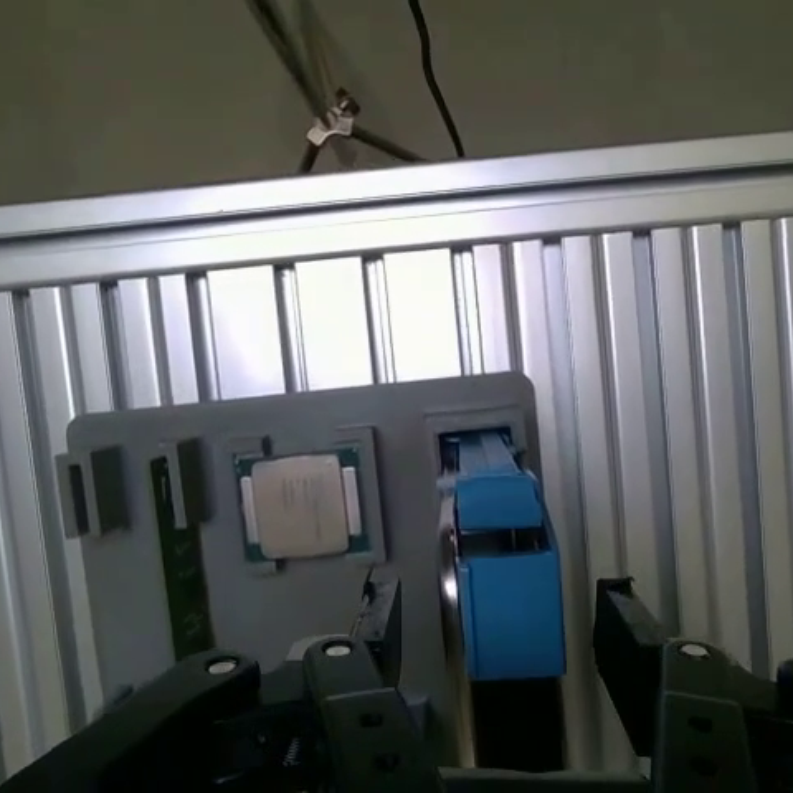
Q: Where along the depth axis is the small white-topped square chip, counting from the camera?
[a] 0.168m
[b] 0.269m
A: b
Q: Could a parallel gripper set to 0.02m close around the small white-topped square chip?
[a] No
[b] Yes
A: a
